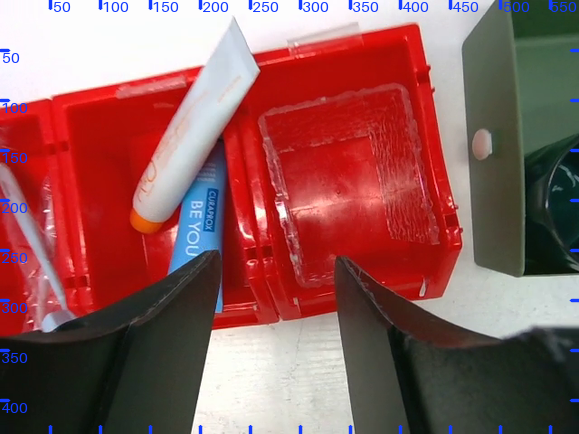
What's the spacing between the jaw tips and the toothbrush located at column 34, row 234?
231 millimetres.
